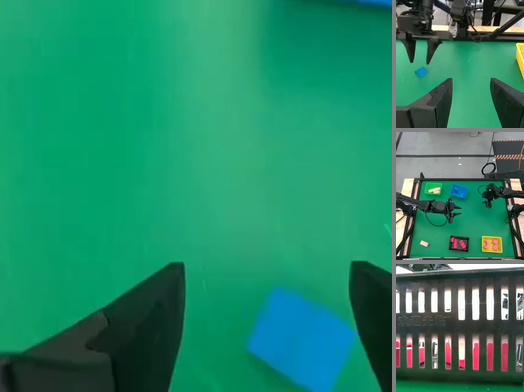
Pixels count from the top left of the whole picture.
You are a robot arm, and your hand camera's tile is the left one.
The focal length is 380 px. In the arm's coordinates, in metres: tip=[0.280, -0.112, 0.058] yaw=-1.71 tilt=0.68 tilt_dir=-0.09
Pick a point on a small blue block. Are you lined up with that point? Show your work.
Small blue block: at (299, 342)
Spot straight below the gripper: (256, 297)
Offset right in the picture ≈ 0.019 m
Offset up in the picture ≈ -0.019 m
Picture right, in the arm's axes = (cos(yaw), sin(yaw)) = (cos(-1.71), sin(-1.71)) = (-0.139, -0.990)
Picture up, in the arm's axes = (-sin(yaw), cos(yaw)) = (0.990, -0.139)
Move = offset right · picture right + offset up · picture up = 0.019 · (-0.139, -0.990) + (-0.019) · (0.990, -0.139) = (-0.021, -0.016) m
Target = tip + move = (0.280, -0.112) + (-0.021, -0.016) = (0.259, -0.128) m
Length of the move = √((-0.021)² + (-0.016)²) = 0.026 m
Lined up (within 0.02 m)? 0.026 ≥ 0.02, so no
